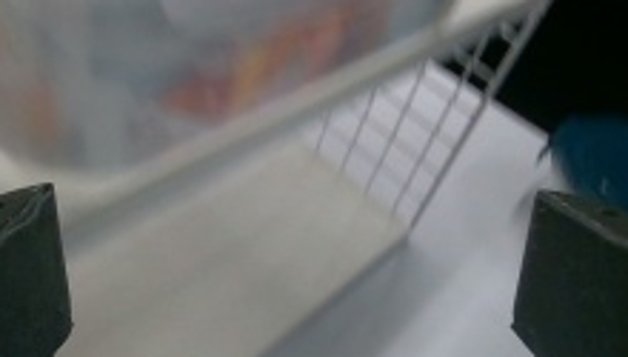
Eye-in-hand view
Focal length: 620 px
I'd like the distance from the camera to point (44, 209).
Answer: 9.3 cm
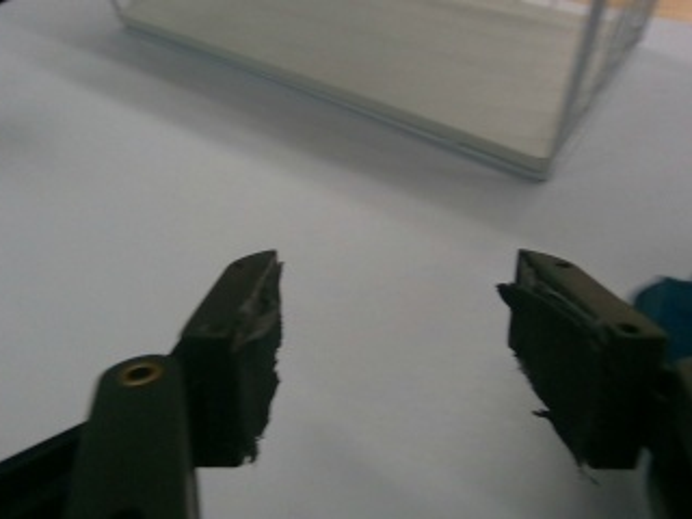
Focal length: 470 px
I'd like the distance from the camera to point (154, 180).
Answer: 29.8 cm
